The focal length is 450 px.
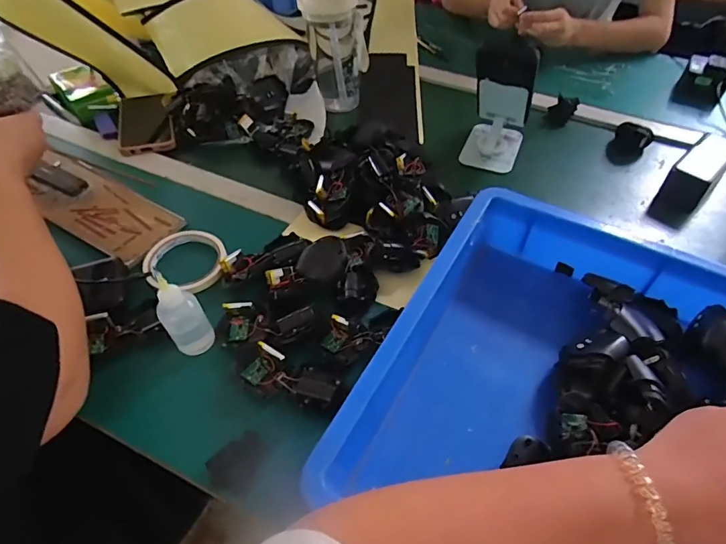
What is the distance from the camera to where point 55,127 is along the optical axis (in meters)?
0.740

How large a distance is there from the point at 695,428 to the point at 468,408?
19.3 centimetres

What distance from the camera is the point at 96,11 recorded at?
739 millimetres

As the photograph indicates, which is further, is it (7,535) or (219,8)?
(219,8)

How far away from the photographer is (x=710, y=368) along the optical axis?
40.4 cm

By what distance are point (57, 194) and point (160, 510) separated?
0.425 m

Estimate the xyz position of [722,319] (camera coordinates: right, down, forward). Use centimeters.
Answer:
(34.4, 4.6, 41.0)

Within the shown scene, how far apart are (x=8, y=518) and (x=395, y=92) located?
0.765 m

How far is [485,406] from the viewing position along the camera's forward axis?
42.8 centimetres

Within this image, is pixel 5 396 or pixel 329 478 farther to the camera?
pixel 5 396

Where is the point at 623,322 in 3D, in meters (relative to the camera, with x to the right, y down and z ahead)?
(0.253, 0.049, 0.421)

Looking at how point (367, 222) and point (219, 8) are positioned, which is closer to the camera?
point (367, 222)

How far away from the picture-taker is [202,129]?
0.706 metres

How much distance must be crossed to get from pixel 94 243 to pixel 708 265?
686 mm

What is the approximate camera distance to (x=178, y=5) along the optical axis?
775mm

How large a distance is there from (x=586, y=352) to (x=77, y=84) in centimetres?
86.5

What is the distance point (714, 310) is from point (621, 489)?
27.7cm

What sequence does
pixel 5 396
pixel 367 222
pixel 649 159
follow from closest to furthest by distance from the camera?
pixel 5 396, pixel 367 222, pixel 649 159

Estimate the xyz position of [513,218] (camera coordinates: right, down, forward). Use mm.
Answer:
(171, -61, 500)

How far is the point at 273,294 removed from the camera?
495 millimetres

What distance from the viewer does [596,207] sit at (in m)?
0.640

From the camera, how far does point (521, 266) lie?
1.735 ft

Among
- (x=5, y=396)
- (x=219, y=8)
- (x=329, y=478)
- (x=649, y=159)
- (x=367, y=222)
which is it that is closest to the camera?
(x=329, y=478)
